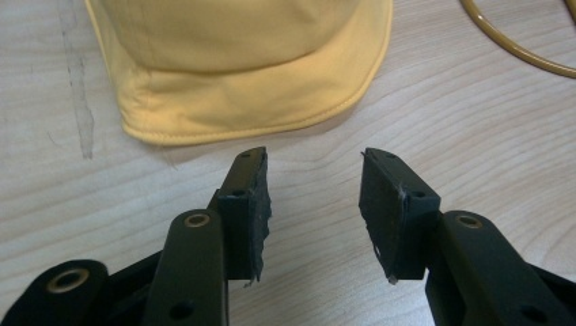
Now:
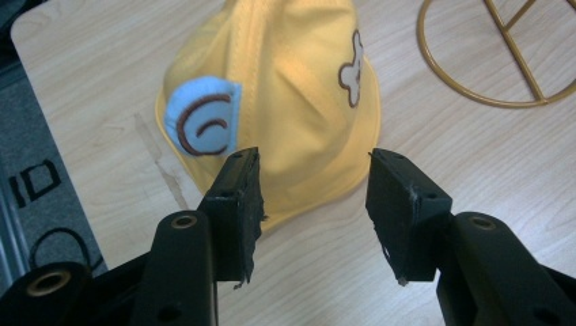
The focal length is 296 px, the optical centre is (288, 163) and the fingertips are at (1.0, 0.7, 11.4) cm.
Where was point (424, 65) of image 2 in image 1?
[456, 5]
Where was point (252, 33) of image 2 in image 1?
out of view
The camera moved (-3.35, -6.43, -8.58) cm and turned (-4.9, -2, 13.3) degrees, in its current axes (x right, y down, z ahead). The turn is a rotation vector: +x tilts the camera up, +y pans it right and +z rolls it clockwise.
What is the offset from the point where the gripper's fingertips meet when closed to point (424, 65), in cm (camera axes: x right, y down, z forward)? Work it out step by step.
In image 1: (456, 5)
Lens distortion: small
Without the rotation = (456, 5) rotated by (4.9, 2, -13.3) degrees = (433, -72)
Parallax in y = -72 − 65 = -137 px
Pixels from centre = -72 − 163 = -235 px
Depth = (focal length × move down − pixels from centre × move ahead) ÷ parallax = (296 × (-6.43) − (-235) × (-8.58)) ÷ (-137) = (-1903.28 − 2016.3) ÷ (-137) = -3919.58 ÷ (-137) = 28.6 cm
Right of the camera ≈ 13.3 cm
Down from the camera ≈ -9.5 cm
Offset = (right, down, depth) − fingertips = (13.3, -9.5, 28.6) − (1.0, 0.7, 11.4) = (12.3, -10.2, 17.2) cm
Between the fingers? no
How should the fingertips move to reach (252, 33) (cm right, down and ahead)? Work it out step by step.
In image 1: out of view, so can't triangulate
Depth ≈ 14.9 cm
Right of the camera = (x − centre x) × depth ÷ focal length = (252 − 288) × 14.9 ÷ 296 = -1.8 cm
Down from the camera = (y − centre y) × depth ÷ focal length = (33 − 163) × 14.9 ÷ 296 = -6.5 cm
Offset = (right, down, depth) − fingertips = (-1.8, -6.5, 14.9) − (1.0, 0.7, 11.4) = (-2.8, -7.2, 3.5) cm
Between the fingers? no
